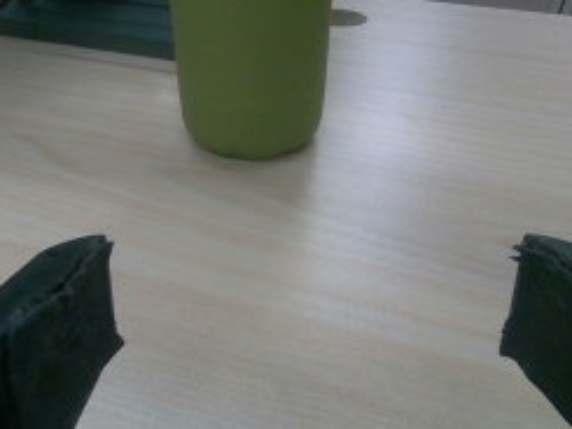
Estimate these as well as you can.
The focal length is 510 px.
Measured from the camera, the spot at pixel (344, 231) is 0.201 meters away.
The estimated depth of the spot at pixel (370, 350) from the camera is 0.156 meters.
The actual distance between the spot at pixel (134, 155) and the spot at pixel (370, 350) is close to 0.146 meters.
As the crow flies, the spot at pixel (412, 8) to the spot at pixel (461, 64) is 0.137 meters.
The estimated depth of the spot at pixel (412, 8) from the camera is 0.461 meters.
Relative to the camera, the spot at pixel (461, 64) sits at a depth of 0.352 meters.
